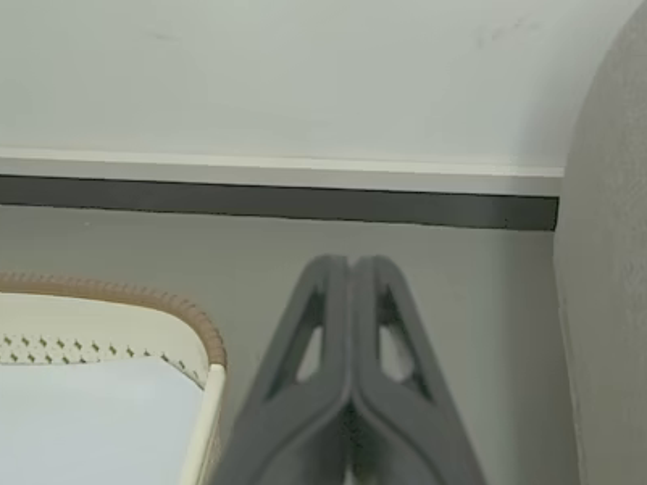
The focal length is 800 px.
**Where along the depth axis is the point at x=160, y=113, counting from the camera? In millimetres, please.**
730 mm

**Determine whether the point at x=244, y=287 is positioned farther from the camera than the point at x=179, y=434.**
Yes

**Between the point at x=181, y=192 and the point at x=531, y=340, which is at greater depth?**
The point at x=181, y=192

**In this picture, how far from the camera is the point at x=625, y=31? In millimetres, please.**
469 mm

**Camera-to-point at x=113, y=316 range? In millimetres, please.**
522 mm

